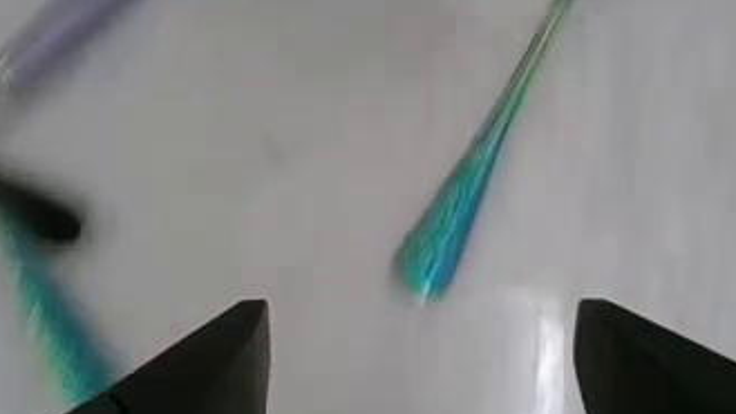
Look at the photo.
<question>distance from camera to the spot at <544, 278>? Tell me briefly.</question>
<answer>Roughly 23.5 centimetres.</answer>
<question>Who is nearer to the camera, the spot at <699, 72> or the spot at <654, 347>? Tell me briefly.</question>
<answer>Closer: the spot at <654, 347></answer>
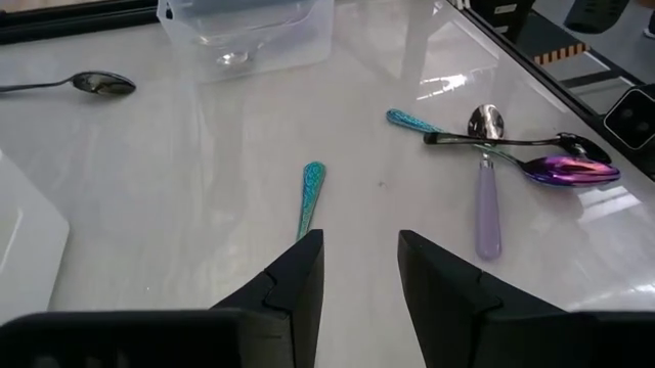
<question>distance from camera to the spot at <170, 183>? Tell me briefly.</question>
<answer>Roughly 31.8 centimetres.</answer>
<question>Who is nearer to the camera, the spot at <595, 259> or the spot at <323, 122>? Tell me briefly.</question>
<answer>Closer: the spot at <595, 259></answer>
